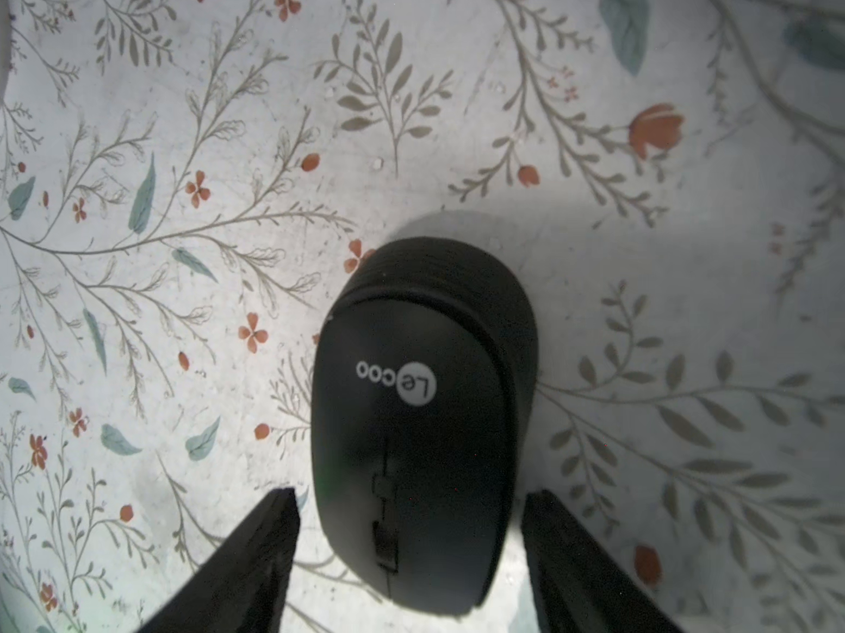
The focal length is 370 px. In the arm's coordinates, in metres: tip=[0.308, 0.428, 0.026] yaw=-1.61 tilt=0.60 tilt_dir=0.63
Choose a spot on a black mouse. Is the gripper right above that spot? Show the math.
Black mouse: at (415, 422)
Where the gripper would land: (415, 508)
Error right in the picture ≈ 0.005 m
Error up in the picture ≈ 0.025 m
Picture right, in the arm's axes = (cos(yaw), sin(yaw)) = (cos(-1.61), sin(-1.61)) = (-0.039, -0.999)
Picture up, in the arm's axes = (-sin(yaw), cos(yaw)) = (0.999, -0.039)
Move = error right × picture right + error up × picture up = 0.005 × (-0.039, -0.999) + 0.025 × (0.999, -0.039) = (0.025, -0.006) m
Goal = tip + move = (0.308, 0.428) + (0.025, -0.006) = (0.333, 0.422) m
Length of the move = √(0.025² + (-0.006)²) = 0.026 m
Lined up (within 0.02 m)? 0.026 ≥ 0.02, so no
